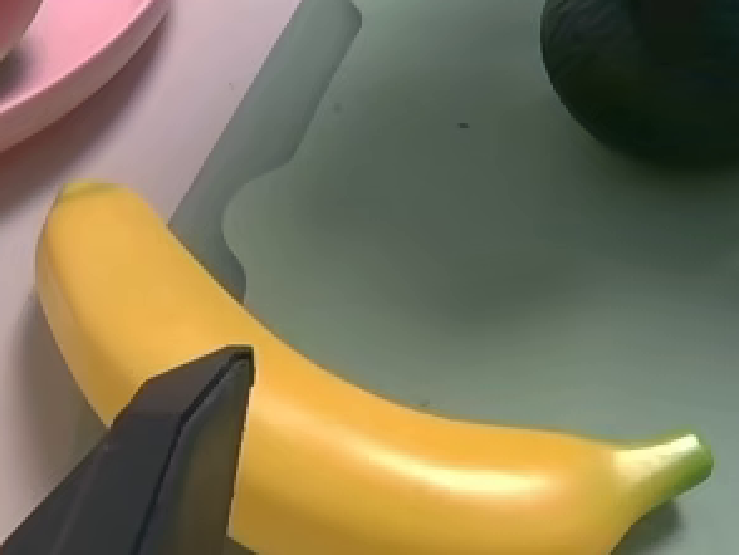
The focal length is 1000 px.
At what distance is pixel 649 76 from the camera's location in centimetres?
23.8

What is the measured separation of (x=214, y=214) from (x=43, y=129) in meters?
0.066

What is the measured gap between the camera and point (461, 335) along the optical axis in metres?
0.232

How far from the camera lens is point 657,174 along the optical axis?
259 millimetres

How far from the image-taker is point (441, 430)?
0.183m

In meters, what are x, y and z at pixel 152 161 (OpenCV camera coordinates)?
(-0.059, -0.031, 0.283)

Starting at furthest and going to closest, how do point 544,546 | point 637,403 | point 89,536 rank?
point 637,403 > point 544,546 > point 89,536

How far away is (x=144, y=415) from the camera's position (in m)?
0.103

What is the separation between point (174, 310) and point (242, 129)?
0.099 meters

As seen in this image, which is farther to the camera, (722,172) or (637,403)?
(722,172)

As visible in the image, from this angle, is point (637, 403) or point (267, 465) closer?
point (267, 465)

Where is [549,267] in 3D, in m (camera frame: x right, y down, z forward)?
(0.044, -0.002, 0.243)

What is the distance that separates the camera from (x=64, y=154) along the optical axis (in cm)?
28.7

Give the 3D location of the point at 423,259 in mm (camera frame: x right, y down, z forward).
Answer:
(14, -4, 248)

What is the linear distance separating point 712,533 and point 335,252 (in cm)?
11.4

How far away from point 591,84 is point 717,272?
0.182 feet

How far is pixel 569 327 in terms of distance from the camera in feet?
0.756

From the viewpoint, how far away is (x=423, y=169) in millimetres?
269

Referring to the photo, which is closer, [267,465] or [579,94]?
[267,465]

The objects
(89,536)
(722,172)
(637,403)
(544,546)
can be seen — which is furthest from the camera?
(722,172)

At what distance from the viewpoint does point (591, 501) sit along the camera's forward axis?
0.176 meters

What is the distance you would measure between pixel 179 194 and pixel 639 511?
15.2 cm
